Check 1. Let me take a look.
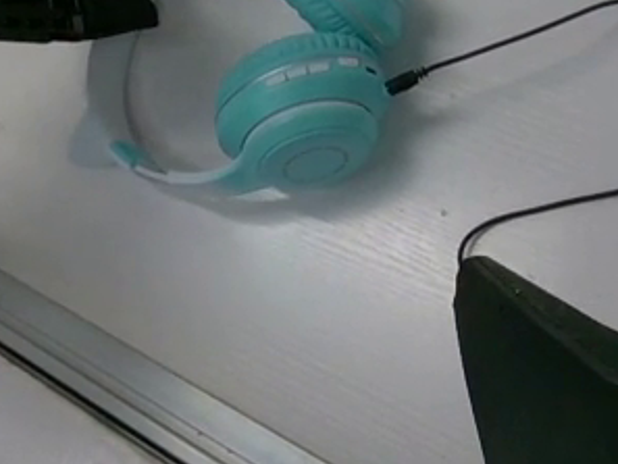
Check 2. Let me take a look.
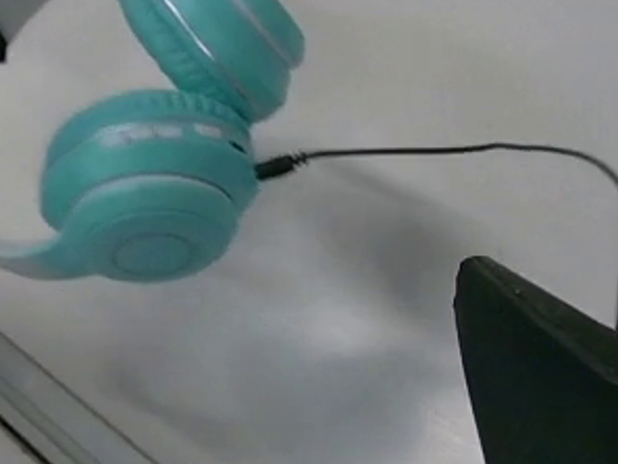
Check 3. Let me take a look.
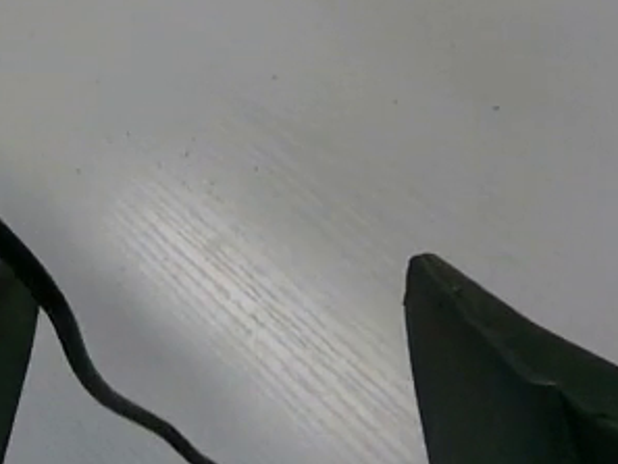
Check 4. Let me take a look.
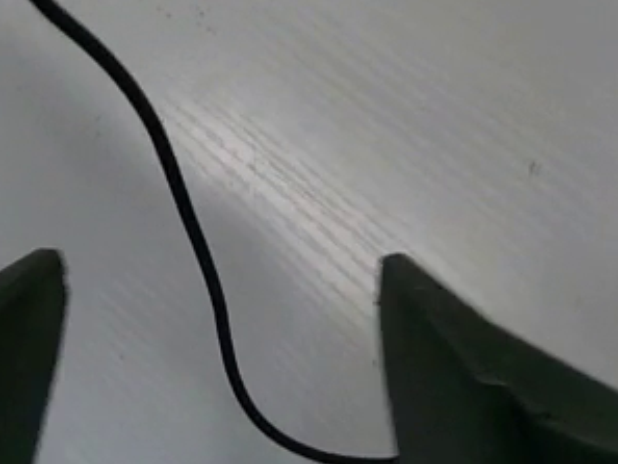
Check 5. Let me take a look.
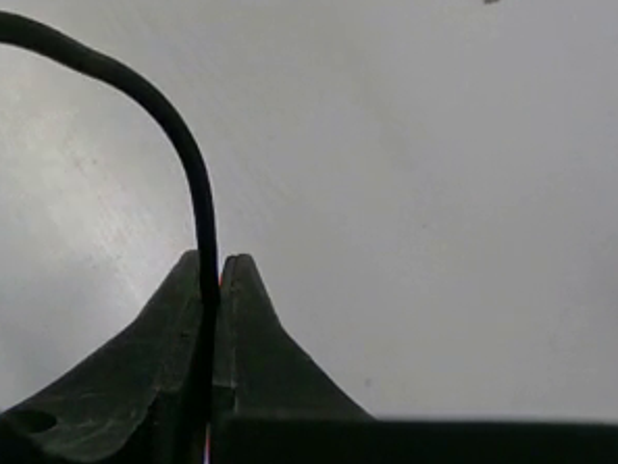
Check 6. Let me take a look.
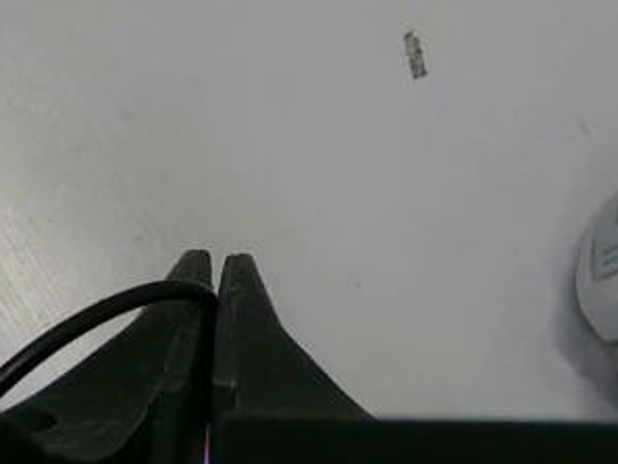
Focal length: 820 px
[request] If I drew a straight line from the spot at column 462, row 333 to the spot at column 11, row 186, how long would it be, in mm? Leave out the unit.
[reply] 250
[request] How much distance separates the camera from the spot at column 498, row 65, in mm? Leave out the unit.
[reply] 509
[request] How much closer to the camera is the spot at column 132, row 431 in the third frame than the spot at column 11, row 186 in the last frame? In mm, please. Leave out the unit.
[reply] 123
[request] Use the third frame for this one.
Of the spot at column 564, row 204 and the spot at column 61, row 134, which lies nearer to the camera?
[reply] spot at column 564, row 204
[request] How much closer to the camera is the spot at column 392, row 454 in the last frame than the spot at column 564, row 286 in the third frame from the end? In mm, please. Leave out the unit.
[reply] 173
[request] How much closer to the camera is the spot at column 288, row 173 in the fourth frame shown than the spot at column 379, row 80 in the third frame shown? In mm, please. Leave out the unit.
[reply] 83
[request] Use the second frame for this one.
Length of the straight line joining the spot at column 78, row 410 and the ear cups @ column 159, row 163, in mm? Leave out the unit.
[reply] 257
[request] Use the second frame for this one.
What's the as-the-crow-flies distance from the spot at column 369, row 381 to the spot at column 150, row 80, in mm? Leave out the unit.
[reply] 287
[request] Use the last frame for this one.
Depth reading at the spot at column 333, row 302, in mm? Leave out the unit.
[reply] 436
